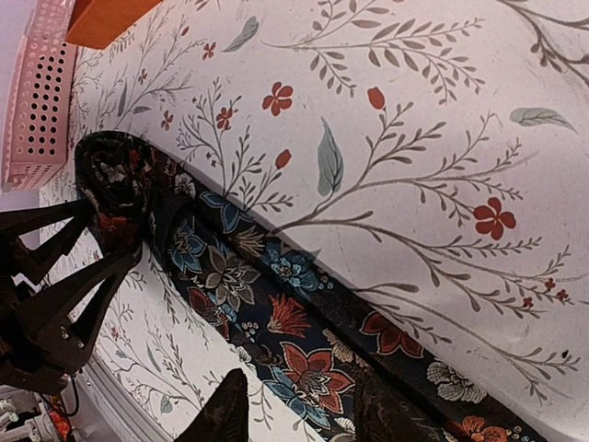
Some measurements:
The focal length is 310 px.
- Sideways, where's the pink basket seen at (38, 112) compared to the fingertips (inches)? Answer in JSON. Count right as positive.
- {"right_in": -13.0}
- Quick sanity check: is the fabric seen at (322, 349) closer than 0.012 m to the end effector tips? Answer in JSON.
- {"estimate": false}
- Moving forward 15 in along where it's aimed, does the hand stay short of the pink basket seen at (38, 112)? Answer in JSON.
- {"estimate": false}
